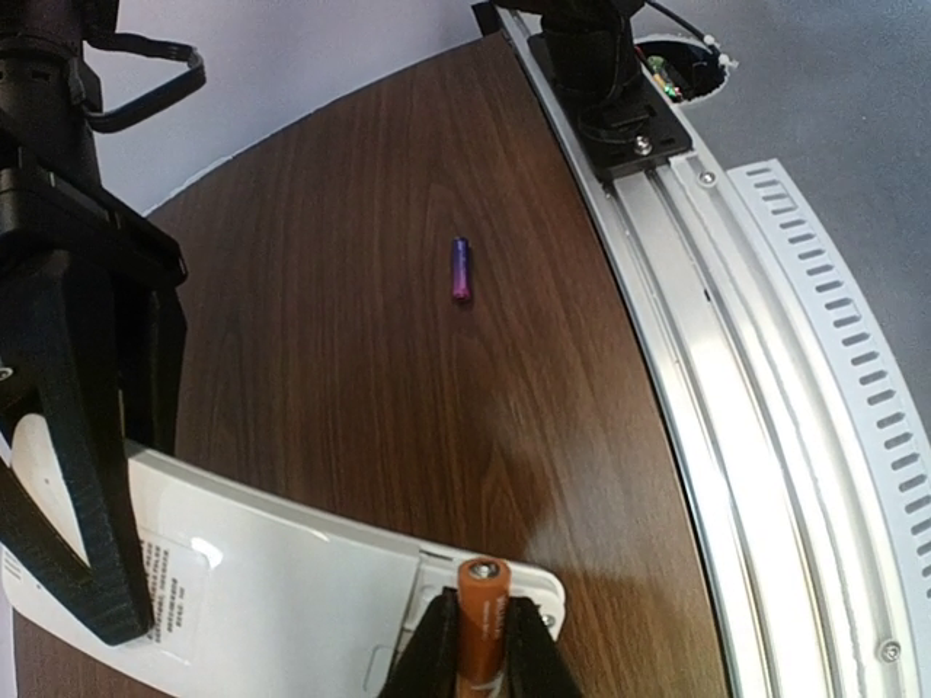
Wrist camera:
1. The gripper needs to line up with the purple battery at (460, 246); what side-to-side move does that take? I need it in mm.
left 14mm
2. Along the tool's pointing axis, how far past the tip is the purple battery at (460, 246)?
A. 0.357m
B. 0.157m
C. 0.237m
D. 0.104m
C.
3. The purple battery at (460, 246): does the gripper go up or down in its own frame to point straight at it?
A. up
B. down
A.
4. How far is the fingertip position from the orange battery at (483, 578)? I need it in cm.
1.6cm
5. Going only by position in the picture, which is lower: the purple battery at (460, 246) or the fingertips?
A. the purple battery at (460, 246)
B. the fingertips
B.
